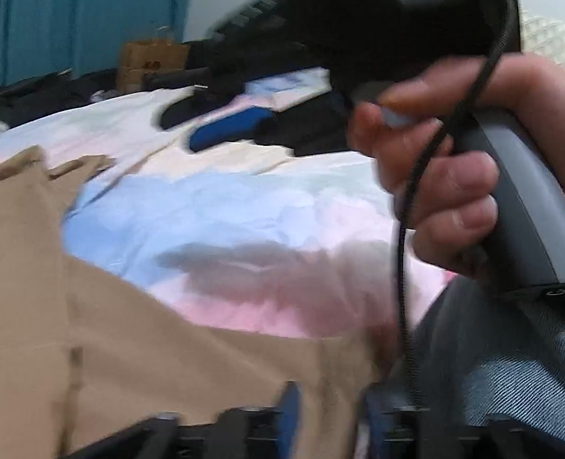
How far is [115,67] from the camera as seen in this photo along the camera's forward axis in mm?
1780

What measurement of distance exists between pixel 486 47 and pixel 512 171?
0.182 ft

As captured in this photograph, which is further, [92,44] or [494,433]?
[92,44]

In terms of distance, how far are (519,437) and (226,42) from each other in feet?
0.548

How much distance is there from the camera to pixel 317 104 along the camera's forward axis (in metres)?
0.190

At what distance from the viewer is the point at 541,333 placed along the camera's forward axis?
11.5 centimetres

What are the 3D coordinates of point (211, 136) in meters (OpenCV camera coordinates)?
(-0.041, -0.053, 0.218)

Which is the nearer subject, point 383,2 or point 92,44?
point 383,2

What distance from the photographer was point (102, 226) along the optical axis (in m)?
0.334

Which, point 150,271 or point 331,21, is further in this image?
point 150,271

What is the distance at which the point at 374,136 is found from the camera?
0.487 ft

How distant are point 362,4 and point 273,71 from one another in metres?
0.059

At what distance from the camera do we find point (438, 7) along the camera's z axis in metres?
0.123

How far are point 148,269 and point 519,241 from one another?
243mm

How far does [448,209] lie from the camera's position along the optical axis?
0.128 metres

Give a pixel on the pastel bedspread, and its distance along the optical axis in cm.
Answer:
(236,226), 34.5 cm

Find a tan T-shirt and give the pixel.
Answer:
(4,352)

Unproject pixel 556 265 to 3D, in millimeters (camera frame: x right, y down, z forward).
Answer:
(86, 8, 102)

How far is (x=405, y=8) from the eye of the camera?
12.6cm
